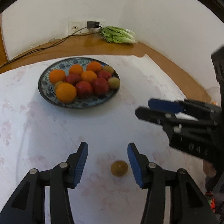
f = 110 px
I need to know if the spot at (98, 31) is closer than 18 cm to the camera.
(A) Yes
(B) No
B

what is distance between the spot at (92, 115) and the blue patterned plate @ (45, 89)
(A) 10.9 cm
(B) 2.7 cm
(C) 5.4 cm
A

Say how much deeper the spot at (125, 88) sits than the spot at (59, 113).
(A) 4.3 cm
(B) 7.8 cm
B

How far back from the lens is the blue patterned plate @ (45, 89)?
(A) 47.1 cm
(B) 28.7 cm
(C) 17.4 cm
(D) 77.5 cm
C

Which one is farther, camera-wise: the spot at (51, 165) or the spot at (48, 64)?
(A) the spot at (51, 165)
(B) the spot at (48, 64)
B

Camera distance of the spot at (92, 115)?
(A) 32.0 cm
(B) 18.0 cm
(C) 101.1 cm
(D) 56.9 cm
B

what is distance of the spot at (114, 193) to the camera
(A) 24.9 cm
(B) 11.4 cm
B

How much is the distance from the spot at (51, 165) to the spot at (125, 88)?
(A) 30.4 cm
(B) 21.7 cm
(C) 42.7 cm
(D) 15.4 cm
B

